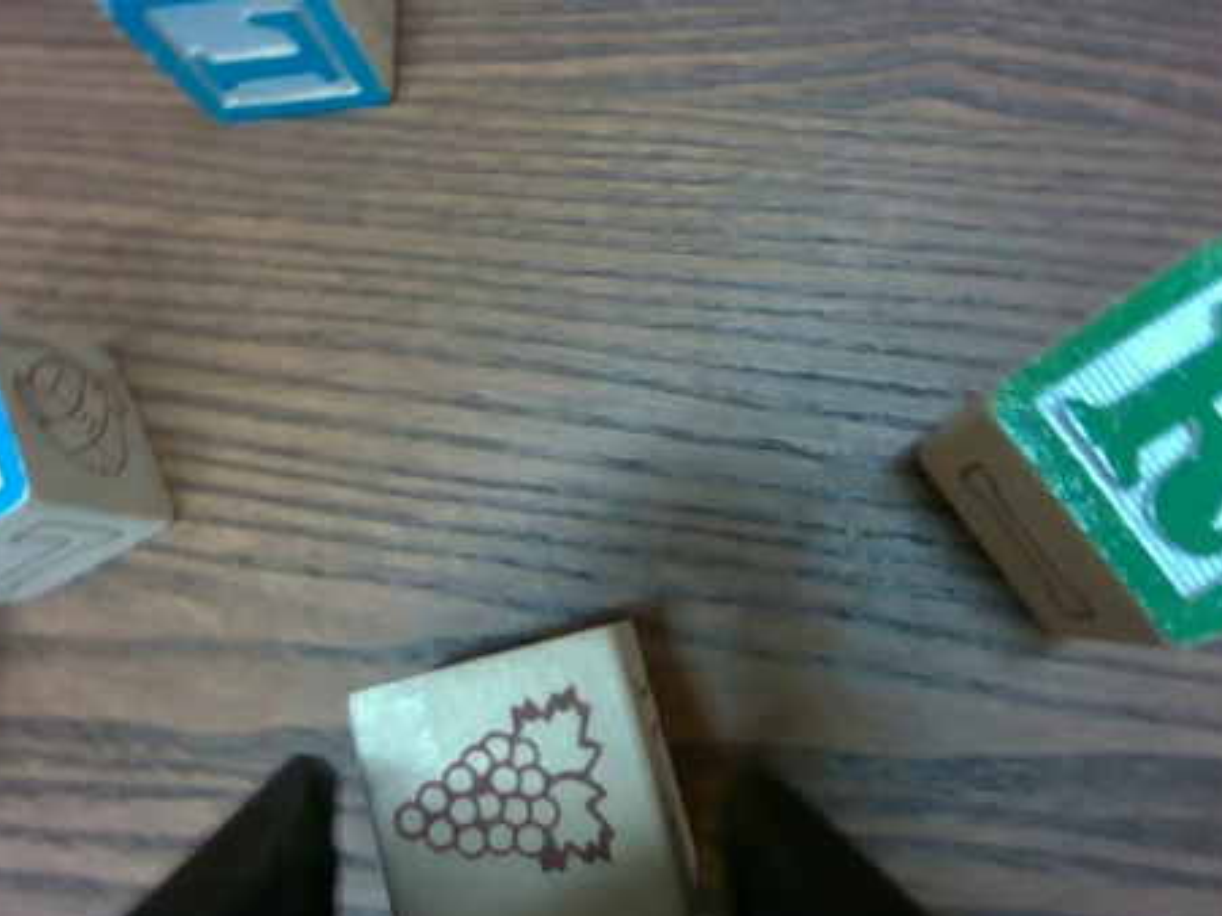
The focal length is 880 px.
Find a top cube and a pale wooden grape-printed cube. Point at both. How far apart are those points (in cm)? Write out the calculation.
Top cube: pixel (272, 58), depth ~ 12.1 cm
Pale wooden grape-printed cube: pixel (537, 849), depth ~ 8.5 cm
Difference in the image plane ~ 10.2 cm
Depth difference = 12.1 - 8.5 = 3.6 cm
Distance = sqrt(difference in the image plane**2 + depth difference**2) = sqrt(10.2**2 + 3.6**2) = 10.8 cm
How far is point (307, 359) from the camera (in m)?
0.130
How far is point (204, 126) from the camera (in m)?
0.140
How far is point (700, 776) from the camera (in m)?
0.112
